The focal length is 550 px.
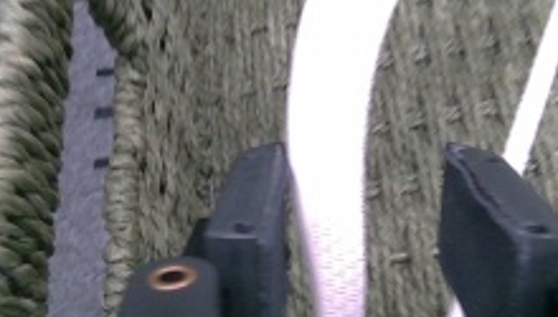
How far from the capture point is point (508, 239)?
73 millimetres

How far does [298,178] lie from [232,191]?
0.035 ft

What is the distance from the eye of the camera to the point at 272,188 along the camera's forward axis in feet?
0.28

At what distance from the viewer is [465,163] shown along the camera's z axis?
9.5cm

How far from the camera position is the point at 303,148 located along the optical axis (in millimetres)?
88

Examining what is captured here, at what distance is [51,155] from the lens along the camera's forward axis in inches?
3.45

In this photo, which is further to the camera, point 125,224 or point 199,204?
point 199,204

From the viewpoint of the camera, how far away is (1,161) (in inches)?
2.96

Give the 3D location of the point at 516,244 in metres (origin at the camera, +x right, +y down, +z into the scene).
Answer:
(0.032, 0.011, 0.071)

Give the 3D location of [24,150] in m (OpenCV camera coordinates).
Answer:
(-0.036, -0.001, 0.079)

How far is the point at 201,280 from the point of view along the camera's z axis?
70 millimetres

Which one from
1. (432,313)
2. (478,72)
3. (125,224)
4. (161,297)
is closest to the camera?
(161,297)

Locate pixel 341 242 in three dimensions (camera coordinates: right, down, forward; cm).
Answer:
(1.0, 1.4, 9.1)

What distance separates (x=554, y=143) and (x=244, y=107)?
10.9cm

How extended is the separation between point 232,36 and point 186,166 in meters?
0.07

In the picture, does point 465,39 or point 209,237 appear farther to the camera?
point 465,39

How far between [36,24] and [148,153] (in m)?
0.06

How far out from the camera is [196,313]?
0.06m

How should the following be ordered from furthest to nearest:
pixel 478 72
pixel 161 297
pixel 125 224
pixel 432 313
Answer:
pixel 478 72
pixel 432 313
pixel 125 224
pixel 161 297

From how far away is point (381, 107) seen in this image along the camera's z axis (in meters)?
0.20

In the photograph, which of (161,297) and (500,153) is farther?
(500,153)

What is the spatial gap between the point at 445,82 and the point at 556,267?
134mm
